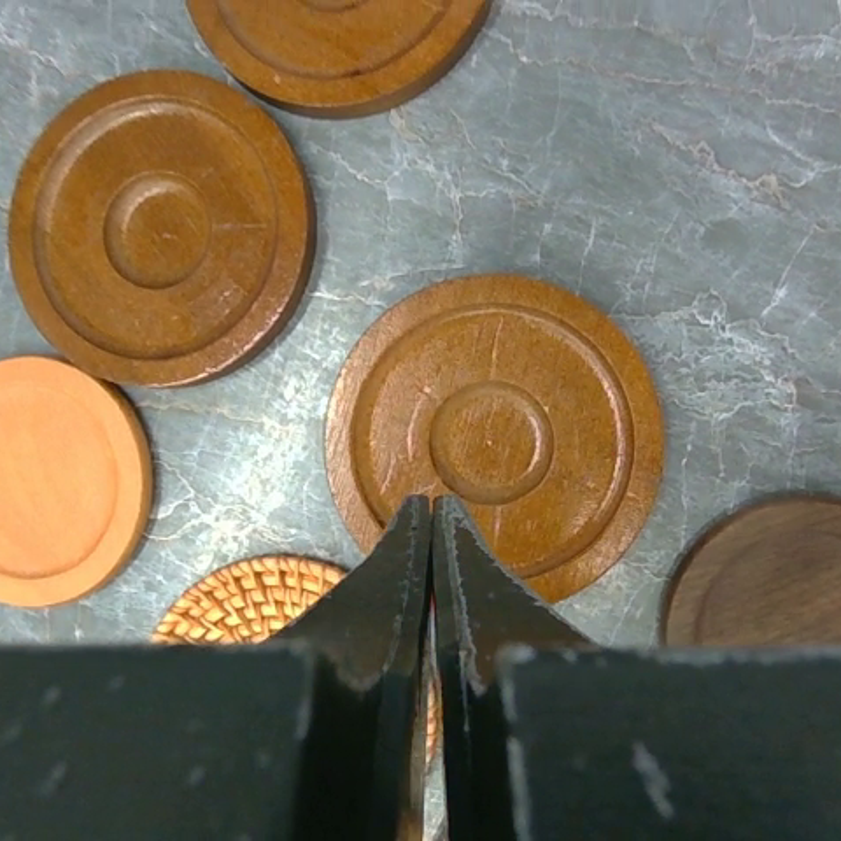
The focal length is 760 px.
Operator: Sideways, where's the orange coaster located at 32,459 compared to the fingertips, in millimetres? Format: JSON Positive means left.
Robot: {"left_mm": 145}
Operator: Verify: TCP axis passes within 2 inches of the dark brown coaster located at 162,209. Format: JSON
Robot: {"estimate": false}
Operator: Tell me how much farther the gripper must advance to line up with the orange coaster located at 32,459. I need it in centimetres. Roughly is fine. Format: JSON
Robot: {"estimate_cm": 8}
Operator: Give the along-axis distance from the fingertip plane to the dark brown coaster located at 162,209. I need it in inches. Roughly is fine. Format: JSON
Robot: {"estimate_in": 6}
